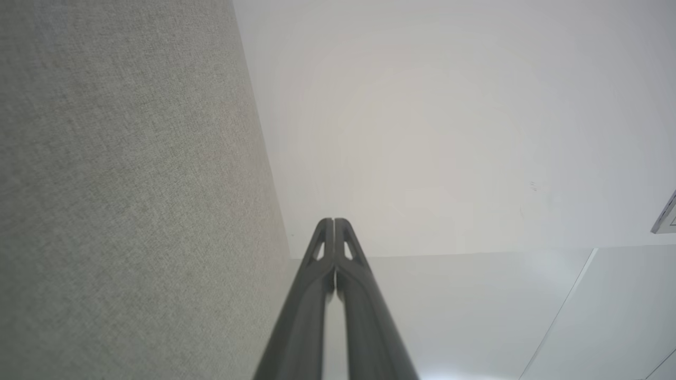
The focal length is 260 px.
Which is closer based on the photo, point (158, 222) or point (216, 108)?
point (158, 222)

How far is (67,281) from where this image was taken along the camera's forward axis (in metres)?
0.121

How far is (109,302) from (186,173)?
4.17 inches

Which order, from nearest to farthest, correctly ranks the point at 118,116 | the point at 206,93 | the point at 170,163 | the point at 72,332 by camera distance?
the point at 72,332
the point at 118,116
the point at 170,163
the point at 206,93

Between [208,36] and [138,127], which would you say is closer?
[138,127]

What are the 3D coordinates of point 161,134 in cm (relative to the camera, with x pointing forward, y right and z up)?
(18.6, -13.0, 5.0)

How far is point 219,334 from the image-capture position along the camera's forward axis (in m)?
0.240

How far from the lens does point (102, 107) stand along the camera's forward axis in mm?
142

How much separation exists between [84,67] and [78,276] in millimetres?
113

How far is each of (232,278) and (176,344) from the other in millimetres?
88

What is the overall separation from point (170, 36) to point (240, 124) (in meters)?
0.132

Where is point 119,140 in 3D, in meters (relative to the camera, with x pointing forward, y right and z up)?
(0.152, -0.134, 0.038)

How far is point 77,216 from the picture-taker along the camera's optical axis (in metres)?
0.127

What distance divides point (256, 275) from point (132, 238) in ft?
0.639

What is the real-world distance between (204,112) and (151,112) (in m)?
0.070

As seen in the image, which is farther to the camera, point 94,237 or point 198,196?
point 198,196

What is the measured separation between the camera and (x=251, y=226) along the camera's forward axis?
332mm

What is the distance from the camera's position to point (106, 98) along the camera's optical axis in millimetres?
145

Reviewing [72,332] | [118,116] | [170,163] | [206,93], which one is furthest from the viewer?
[206,93]

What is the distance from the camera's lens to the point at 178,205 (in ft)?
0.652

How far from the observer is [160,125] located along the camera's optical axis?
186 millimetres

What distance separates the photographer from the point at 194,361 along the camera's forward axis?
0.204 metres

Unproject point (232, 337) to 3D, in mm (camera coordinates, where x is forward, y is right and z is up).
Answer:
(261, -109, -140)
